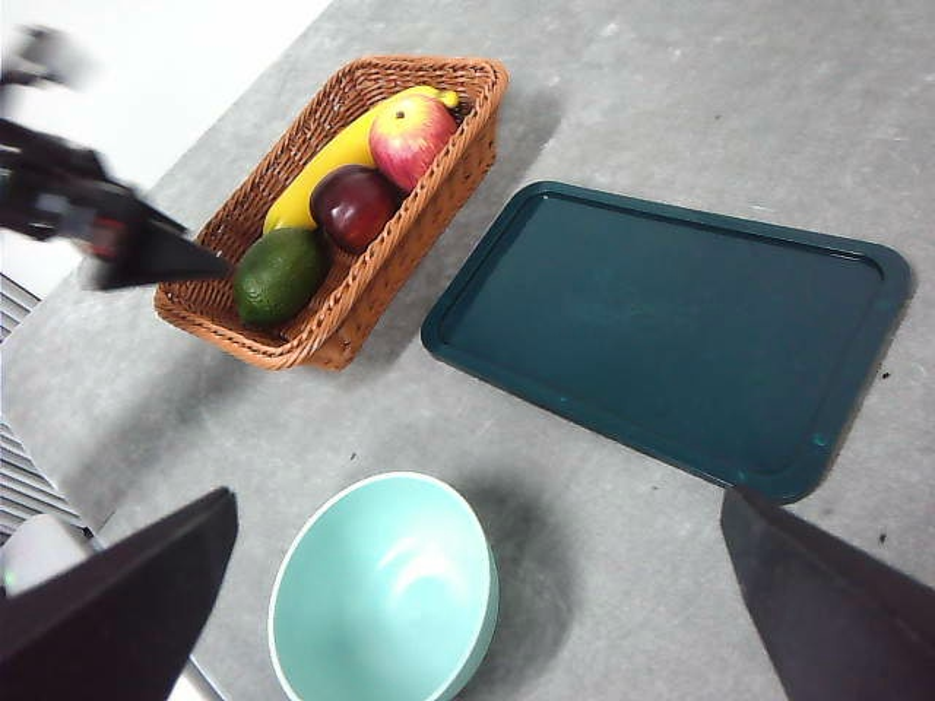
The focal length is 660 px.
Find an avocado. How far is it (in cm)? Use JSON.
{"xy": [279, 275], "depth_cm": 49.5}
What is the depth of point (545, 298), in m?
0.443
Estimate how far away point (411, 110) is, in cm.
49.2
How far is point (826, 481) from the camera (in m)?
0.319
